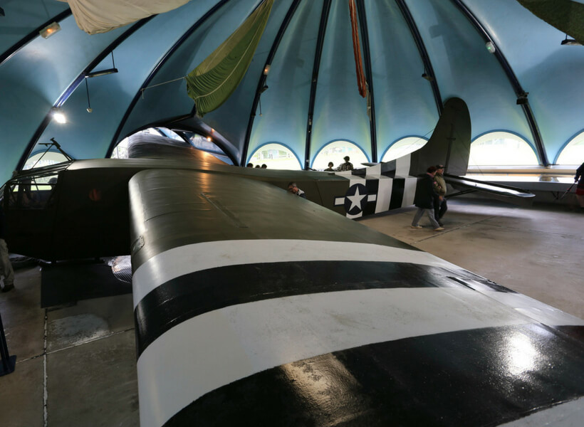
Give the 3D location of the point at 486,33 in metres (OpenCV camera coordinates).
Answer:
(8.16, -7.56, 11.27)

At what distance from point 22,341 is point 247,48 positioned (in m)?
7.87

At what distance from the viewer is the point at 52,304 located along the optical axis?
10.9 ft

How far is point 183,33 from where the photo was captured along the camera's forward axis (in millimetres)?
11484

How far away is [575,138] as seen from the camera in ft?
38.0

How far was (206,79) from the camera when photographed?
25.8 feet

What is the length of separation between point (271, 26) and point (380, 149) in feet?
32.0

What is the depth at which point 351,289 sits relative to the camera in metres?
1.10

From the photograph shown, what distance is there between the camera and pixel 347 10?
43.3 feet

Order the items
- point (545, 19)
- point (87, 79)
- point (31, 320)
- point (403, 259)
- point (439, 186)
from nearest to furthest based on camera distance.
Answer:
1. point (403, 259)
2. point (31, 320)
3. point (545, 19)
4. point (439, 186)
5. point (87, 79)

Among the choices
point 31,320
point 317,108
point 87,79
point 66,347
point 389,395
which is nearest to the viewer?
point 389,395

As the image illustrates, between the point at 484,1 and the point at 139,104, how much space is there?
1568cm

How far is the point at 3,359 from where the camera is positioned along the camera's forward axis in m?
2.27

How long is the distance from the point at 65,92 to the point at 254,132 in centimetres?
1003

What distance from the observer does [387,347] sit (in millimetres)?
740

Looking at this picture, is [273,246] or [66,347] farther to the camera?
[66,347]

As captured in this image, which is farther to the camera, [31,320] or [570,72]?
[570,72]

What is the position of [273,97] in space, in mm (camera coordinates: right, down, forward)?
(-1172, -7188, 16656)

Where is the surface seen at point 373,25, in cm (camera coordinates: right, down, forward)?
(414, -955, 1360)

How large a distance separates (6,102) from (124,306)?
10.6 meters

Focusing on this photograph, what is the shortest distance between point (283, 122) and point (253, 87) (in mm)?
3214

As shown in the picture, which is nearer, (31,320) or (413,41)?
(31,320)

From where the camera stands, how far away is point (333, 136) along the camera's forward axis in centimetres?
1898
